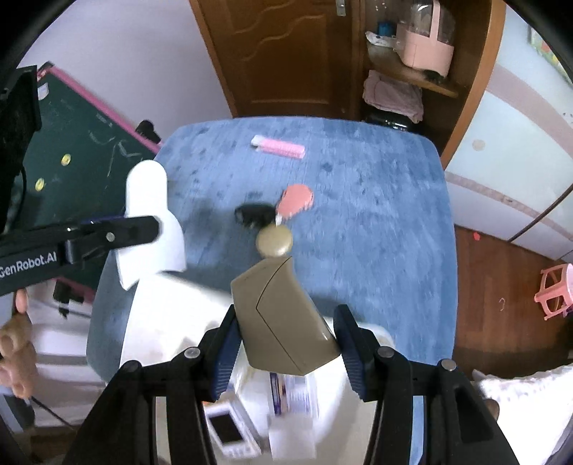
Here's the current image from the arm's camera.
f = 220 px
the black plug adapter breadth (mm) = 38
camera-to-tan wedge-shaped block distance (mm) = 95
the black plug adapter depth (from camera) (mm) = 313
